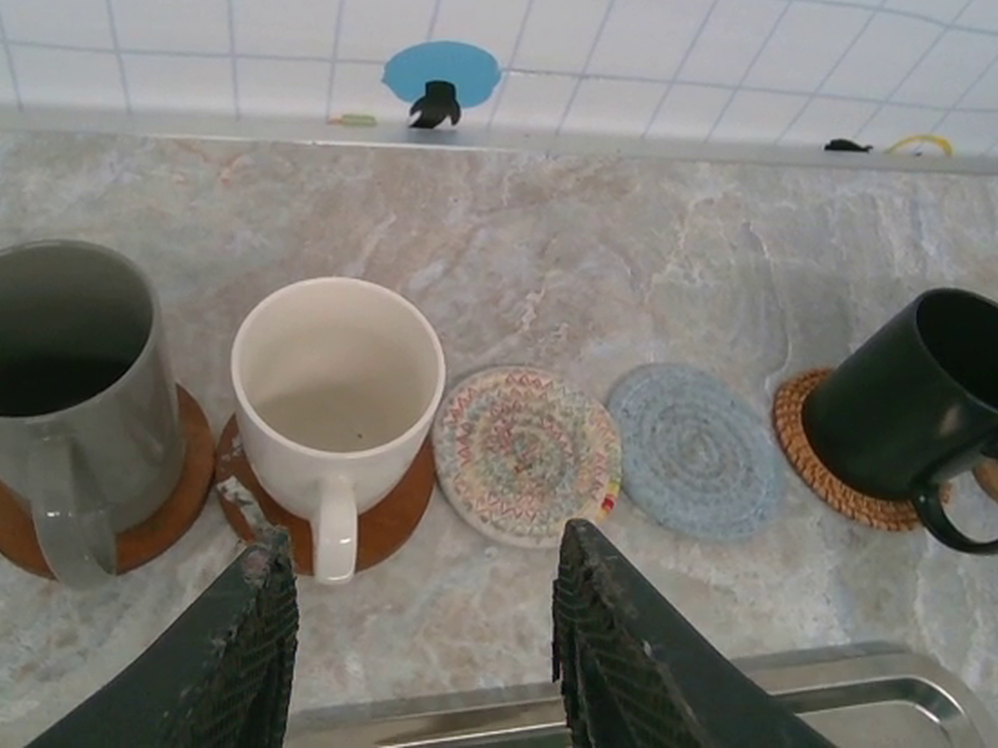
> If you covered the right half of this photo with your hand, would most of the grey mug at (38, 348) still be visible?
Yes.
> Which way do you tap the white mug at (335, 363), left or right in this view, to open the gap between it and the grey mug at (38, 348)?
Right.
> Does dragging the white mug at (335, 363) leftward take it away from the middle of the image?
Yes.
